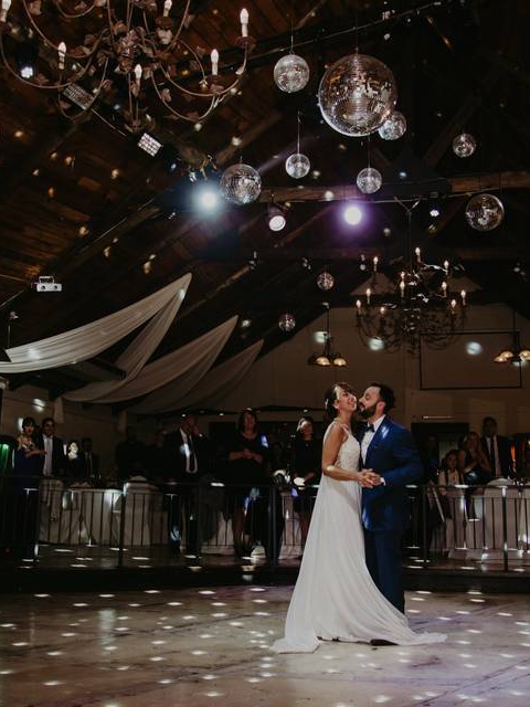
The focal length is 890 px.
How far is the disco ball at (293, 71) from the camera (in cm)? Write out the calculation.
Edge pixels: (291, 53), (291, 93)
Real span ~ 23.6 cm
Span in pixels = 93 - 53 = 40 px
Depth = focal length * real span / span in pixels = 890 * 23.6 / 40 = 525.1 cm
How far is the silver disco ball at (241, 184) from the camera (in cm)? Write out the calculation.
Edge pixels: (241, 163), (241, 205)
Real span ~ 30.8 cm
Span in pixels = 205 - 163 = 42 px
Depth = focal length * real span / span in pixels = 890 * 30.8 / 42 = 652.7 cm
